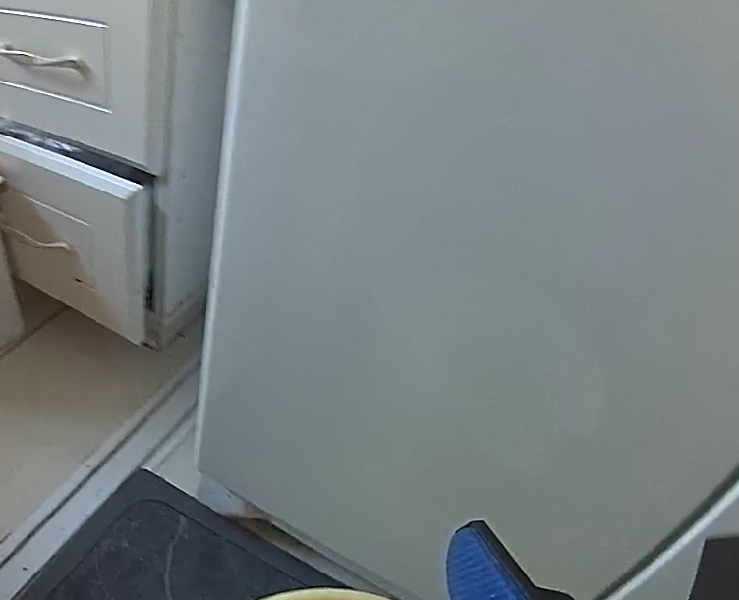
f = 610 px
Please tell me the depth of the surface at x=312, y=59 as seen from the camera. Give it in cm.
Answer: 31.6cm
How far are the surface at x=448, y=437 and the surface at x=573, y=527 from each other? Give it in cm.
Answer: 12.0cm
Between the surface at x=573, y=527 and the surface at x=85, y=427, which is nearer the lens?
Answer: the surface at x=573, y=527
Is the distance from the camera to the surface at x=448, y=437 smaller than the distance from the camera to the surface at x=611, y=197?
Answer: no
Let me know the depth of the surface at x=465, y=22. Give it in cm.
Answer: 28.0cm
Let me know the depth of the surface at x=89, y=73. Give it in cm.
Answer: 54.6cm
